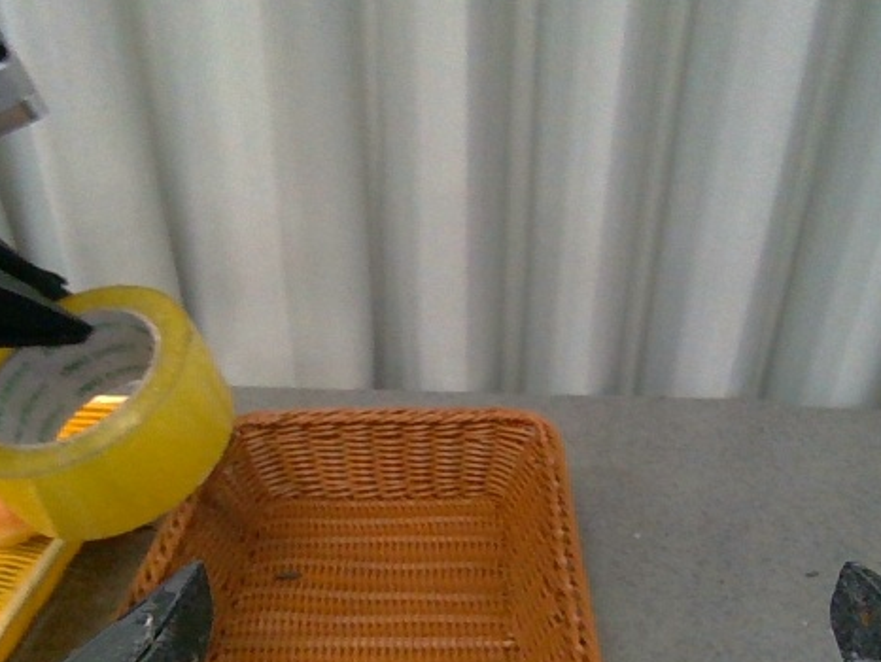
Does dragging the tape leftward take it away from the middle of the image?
yes
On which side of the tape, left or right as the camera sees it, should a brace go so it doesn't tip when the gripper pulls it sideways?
right
